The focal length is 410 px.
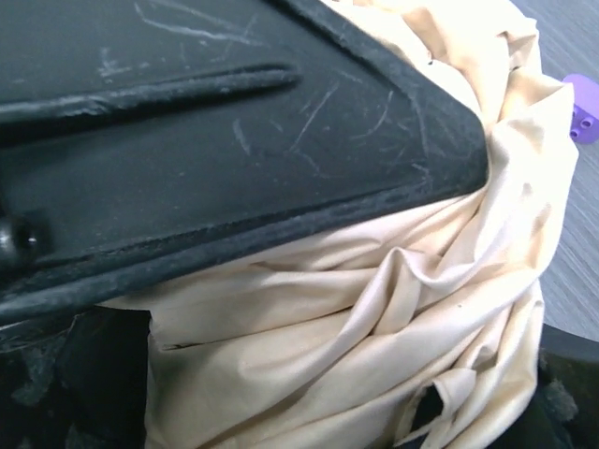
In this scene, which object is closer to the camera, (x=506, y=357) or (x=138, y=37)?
(x=138, y=37)

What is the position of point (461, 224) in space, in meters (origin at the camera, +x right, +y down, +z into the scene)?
(0.027, 0.000, 0.066)

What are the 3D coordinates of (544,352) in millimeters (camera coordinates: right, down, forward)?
(43, 23, 71)

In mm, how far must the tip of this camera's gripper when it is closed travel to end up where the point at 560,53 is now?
431

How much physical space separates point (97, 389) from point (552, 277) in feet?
1.101

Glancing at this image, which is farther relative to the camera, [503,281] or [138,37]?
[503,281]

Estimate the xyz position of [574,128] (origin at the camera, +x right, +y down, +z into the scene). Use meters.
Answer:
(0.253, -0.088, 0.369)

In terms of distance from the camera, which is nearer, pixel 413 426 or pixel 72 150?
pixel 72 150

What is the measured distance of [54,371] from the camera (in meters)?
0.073

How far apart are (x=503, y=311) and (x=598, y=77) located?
0.468 m

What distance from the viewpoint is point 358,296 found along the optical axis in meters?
0.063

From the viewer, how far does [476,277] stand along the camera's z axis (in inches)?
2.72

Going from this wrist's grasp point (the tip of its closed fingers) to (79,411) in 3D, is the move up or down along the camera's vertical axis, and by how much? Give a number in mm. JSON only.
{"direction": "down", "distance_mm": 21}

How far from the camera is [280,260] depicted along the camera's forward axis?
0.059m

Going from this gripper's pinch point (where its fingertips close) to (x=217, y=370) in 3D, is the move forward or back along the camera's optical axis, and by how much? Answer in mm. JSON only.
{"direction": "back", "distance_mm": 85}

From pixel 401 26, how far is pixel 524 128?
0.091 feet

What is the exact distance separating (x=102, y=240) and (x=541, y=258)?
72 millimetres

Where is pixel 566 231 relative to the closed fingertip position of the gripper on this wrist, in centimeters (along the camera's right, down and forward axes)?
(22.7, -1.1, 18.6)

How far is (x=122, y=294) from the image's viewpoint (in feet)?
0.166

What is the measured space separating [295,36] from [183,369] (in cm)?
5.4

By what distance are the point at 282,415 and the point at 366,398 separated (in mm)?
14

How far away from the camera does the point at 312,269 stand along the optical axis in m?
0.061

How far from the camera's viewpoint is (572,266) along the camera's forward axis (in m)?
0.324

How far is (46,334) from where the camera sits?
0.081 meters

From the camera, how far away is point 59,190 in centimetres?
4.8
